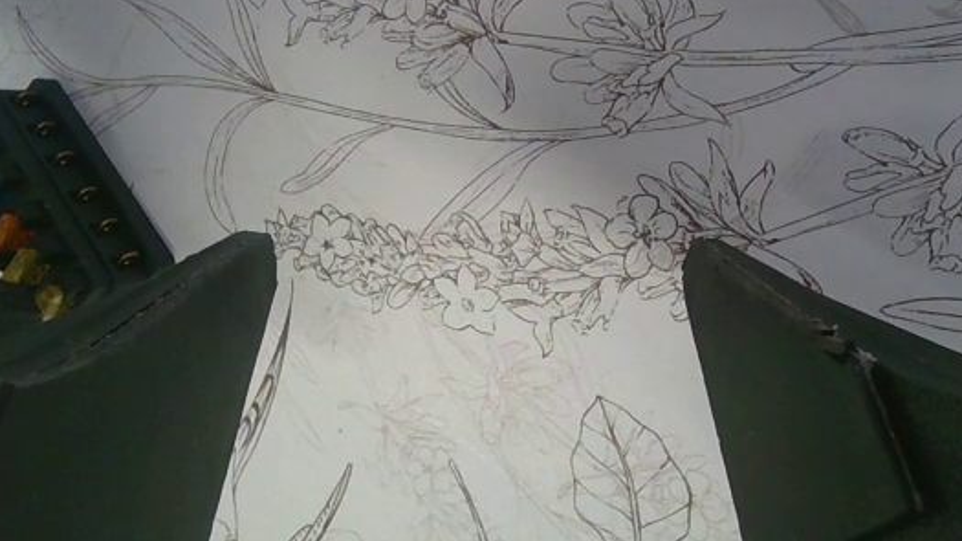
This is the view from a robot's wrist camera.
**Question:** The gripper tips — how far from the fuse box located at (17,198) in inches? Leave out the unit.
**Answer:** 7.3

